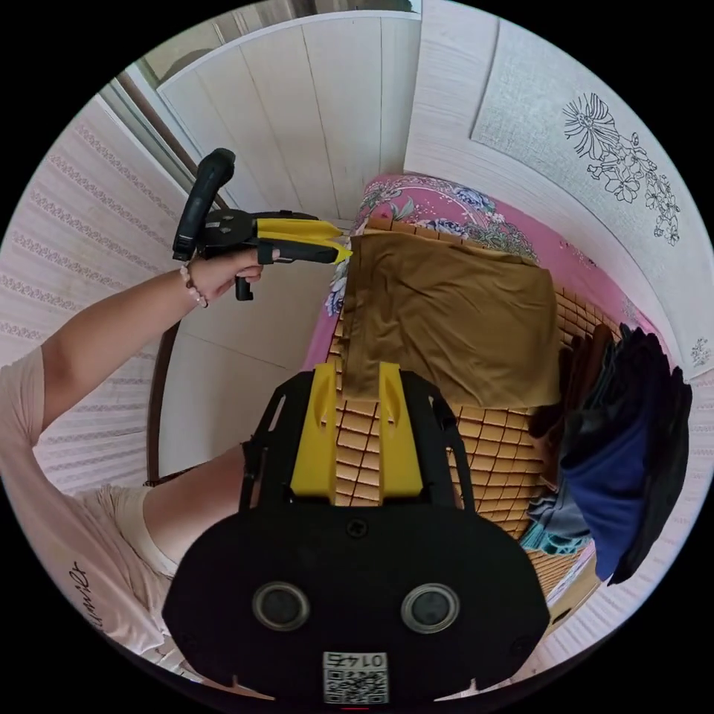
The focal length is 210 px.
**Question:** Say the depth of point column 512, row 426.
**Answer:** 11.1 in.

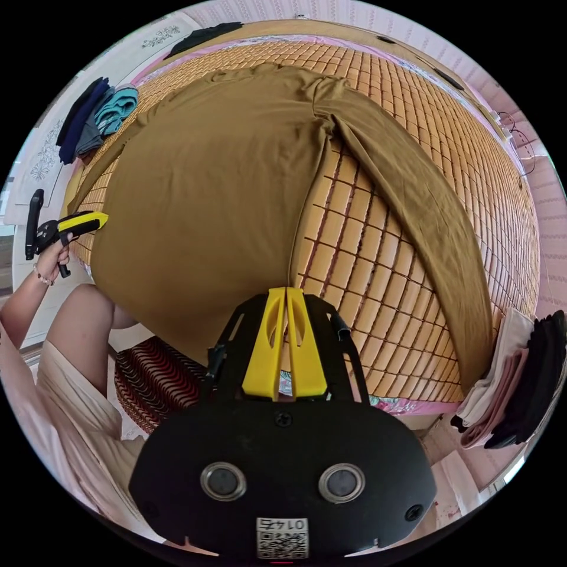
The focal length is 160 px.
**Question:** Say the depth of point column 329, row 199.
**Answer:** 6.1 in.

